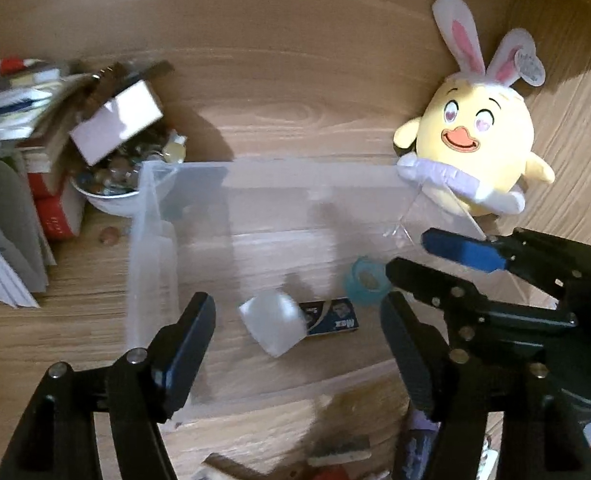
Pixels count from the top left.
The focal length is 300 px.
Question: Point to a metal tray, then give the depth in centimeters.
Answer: Not in view.

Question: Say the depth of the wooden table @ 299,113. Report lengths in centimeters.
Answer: 31.4 centimeters.

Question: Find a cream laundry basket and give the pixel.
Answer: Can't see any cream laundry basket.

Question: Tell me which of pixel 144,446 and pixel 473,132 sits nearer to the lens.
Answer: Pixel 144,446.

